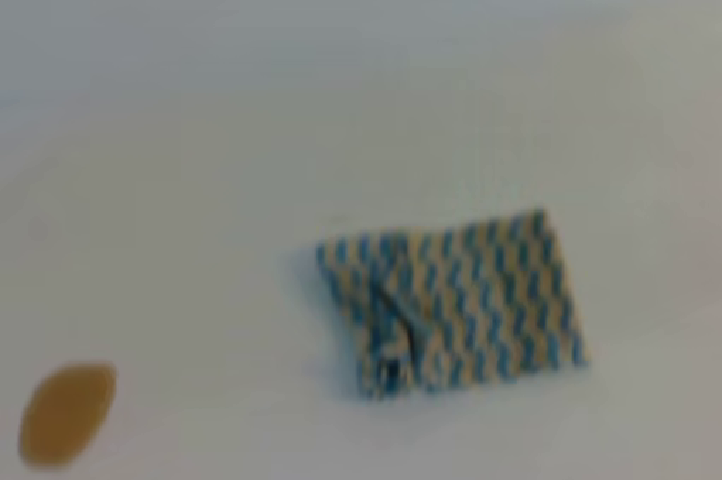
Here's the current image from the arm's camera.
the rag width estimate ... 12 cm
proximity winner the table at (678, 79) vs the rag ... the rag
